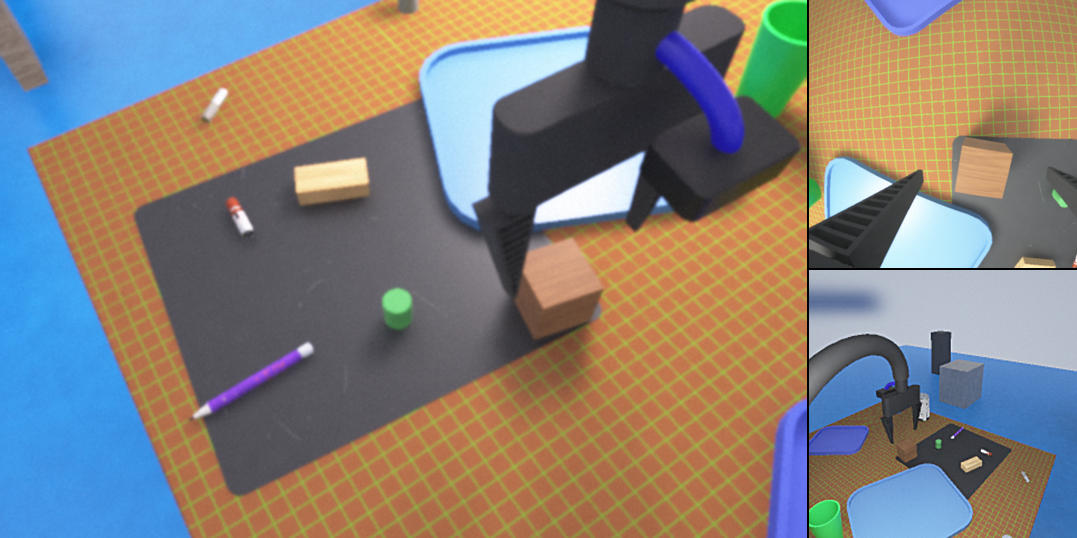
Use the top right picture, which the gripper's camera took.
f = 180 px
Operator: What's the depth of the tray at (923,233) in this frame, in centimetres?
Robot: 26.1 cm
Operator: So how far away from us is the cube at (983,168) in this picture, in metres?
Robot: 0.178 m
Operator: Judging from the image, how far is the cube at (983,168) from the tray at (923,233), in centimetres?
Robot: 16.7 cm
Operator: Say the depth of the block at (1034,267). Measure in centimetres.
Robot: 22.4 cm
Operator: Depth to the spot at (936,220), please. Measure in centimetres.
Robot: 25.2 cm
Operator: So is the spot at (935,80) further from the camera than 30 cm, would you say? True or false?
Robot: False
